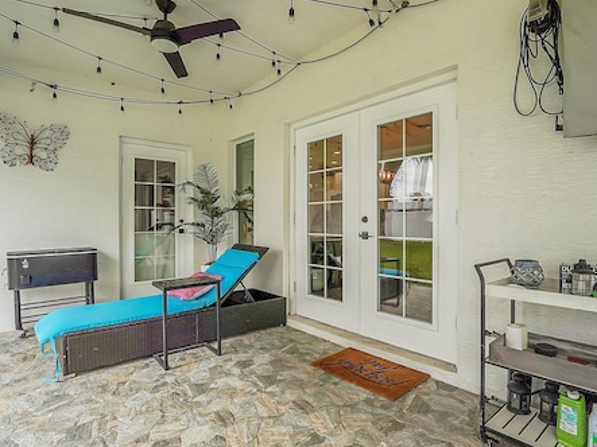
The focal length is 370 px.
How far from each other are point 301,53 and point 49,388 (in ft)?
11.7

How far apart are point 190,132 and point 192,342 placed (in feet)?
9.81

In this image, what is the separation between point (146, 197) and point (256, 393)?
3350 mm

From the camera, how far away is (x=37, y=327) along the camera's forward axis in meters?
3.03

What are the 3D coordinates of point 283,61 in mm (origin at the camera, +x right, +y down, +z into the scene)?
(-144, -1731, 3904)

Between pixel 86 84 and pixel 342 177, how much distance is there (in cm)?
323

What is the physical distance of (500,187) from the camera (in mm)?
2289

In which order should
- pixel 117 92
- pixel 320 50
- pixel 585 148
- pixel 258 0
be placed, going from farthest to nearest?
1. pixel 117 92
2. pixel 320 50
3. pixel 258 0
4. pixel 585 148

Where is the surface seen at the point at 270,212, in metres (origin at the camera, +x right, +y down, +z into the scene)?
(-0.32, -0.14, 4.38)

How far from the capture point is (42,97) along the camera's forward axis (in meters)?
4.19

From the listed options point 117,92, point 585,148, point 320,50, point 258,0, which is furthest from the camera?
point 117,92

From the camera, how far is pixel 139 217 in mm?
4894

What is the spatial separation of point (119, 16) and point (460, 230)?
3.17m

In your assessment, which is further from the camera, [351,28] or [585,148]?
[351,28]

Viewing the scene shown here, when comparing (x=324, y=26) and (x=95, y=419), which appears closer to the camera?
(x=95, y=419)

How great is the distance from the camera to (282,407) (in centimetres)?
231

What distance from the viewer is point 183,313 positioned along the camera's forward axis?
3285mm

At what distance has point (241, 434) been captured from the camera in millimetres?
2043

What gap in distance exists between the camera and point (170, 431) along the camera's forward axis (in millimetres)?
2093

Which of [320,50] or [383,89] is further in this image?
[320,50]

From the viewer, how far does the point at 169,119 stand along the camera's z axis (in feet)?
16.3

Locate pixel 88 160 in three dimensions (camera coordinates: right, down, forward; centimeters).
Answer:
(-245, -74, 444)

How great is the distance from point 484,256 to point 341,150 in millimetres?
1747
